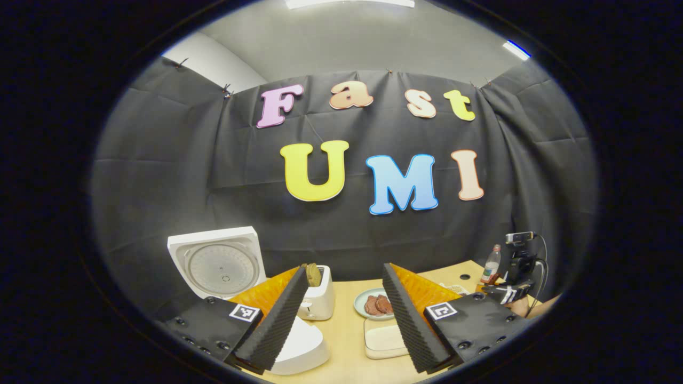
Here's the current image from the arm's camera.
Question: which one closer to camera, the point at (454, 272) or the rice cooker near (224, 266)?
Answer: The rice cooker near (224, 266).

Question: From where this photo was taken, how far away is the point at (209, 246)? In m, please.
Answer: 0.302m.

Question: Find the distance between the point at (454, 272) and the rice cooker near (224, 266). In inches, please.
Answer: 39.8in.

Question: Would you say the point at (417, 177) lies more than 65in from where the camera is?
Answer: No.

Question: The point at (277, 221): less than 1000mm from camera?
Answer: Yes.

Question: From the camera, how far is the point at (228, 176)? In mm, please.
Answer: 839mm.

